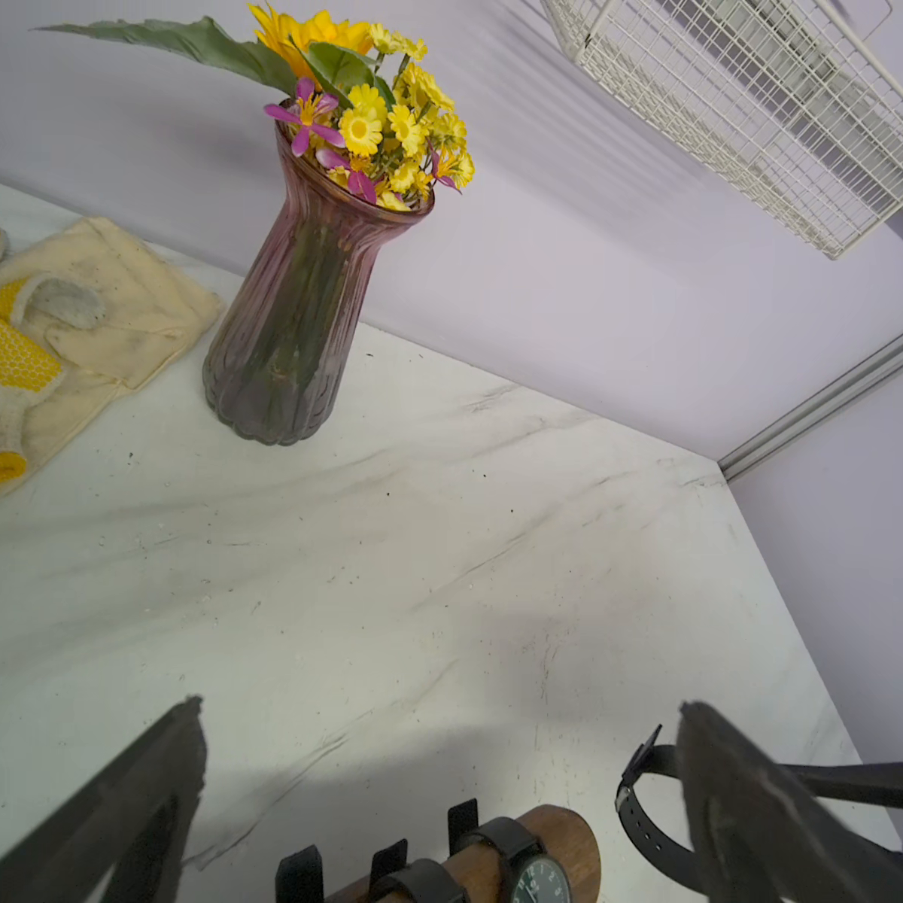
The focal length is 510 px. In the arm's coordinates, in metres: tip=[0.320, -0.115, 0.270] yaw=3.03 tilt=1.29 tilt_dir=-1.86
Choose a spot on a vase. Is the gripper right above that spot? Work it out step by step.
Vase: at (287, 333)
Spot straight below the gripper: (191, 882)
Offset right in the picture ≈ -0.046 m (as if seen from straight overhead; perspective puts the point's pixel right of the landing spot)
Offset up in the picture ≈ 0.264 m
Picture right, in the arm's axes = (cos(yaw), sin(yaw)) = (cos(3.03), sin(3.03)) = (-0.994, 0.111)
Picture up, in the arm's axes = (-sin(yaw), cos(yaw)) = (-0.111, -0.994)
Move = offset right × picture right + offset up × picture up = -0.046 × (-0.994, 0.111) + 0.264 × (-0.111, -0.994) = (0.016, -0.268) m
Target = tip + move = (0.320, -0.115) + (0.016, -0.268) = (0.336, -0.383) m
Length of the move = √(0.016² + (-0.268)²) = 0.268 m
Lined up (within 0.02 m)? 0.268 ≥ 0.02, so no
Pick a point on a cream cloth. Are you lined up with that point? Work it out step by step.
Cream cloth: at (161, 305)
Spot straight below the gripper: (191, 882)
Offset right in the picture ≈ -0.142 m
Offset up in the picture ≈ 0.341 m
Picture right, in the arm's axes = (cos(yaw), sin(yaw)) = (cos(3.03), sin(3.03)) = (-0.994, 0.111)
Picture up, in the arm's axes = (-sin(yaw), cos(yaw)) = (-0.111, -0.994)
Move = offset right × picture right + offset up × picture up = -0.142 × (-0.994, 0.111) + 0.341 × (-0.111, -0.994) = (0.103, -0.355) m
Target = tip + move = (0.320, -0.115) + (0.103, -0.355) = (0.423, -0.470) m
Length of the move = √(0.103² + (-0.355)²) = 0.370 m
Lined up (within 0.02 m)? 0.370 ≥ 0.02, so no
